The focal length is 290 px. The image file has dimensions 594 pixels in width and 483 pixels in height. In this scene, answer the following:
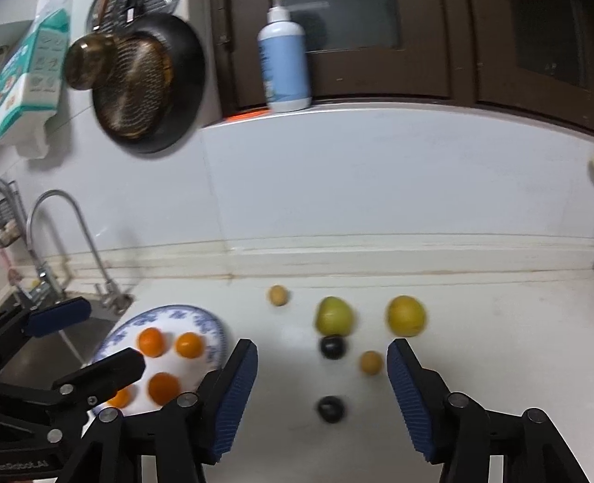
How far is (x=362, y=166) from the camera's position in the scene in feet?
1.206

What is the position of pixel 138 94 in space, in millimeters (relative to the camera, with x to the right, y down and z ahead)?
(-224, -208, 315)

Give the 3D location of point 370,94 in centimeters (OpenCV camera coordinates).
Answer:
(10.4, -22.2, 37.7)

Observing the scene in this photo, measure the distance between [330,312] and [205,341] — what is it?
165 mm

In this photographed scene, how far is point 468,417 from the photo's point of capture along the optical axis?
2.22 inches

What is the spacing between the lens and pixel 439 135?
1.066 feet

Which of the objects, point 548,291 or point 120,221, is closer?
point 548,291

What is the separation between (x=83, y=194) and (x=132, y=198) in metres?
0.147

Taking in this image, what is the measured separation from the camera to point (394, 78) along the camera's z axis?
1.170 feet

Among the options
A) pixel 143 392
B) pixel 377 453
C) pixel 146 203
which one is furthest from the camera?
pixel 146 203

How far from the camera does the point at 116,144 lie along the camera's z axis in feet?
1.273

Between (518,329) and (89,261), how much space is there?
829 millimetres

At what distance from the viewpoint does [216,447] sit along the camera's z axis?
6.1 centimetres

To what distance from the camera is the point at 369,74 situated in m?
0.362

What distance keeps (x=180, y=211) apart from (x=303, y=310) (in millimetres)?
259

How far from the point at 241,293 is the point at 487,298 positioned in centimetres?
37.0

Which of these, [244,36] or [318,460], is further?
[244,36]

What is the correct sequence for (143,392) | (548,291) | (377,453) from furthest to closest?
(548,291), (143,392), (377,453)

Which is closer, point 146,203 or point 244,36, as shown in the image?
point 244,36

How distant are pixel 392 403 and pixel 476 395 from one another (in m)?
0.092

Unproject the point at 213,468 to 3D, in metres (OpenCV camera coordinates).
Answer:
(-0.084, 0.206, 0.194)

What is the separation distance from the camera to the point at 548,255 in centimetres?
34.7

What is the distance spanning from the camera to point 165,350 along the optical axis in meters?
0.334
